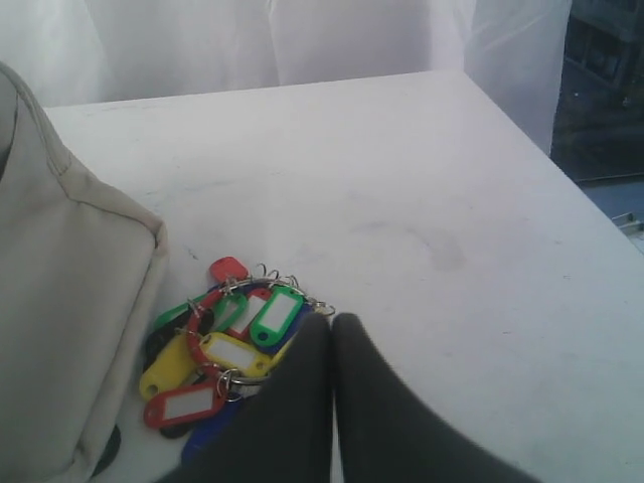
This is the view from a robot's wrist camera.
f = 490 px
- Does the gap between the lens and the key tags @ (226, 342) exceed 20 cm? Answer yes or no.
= Yes
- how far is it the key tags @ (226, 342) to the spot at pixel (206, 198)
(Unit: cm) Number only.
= 20.5
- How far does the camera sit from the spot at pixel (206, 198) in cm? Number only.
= 49.4
